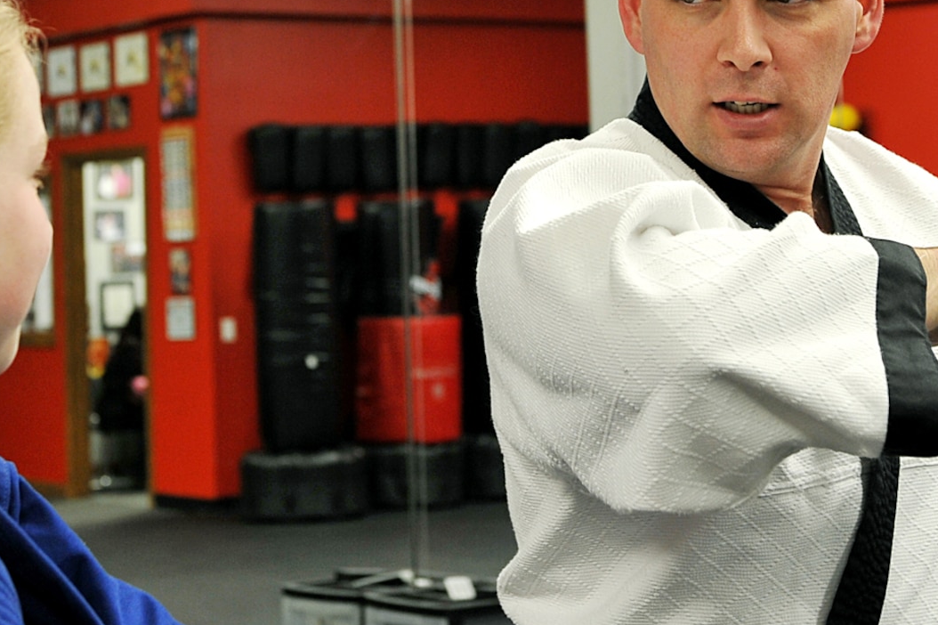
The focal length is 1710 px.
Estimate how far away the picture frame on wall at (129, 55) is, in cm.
797.7
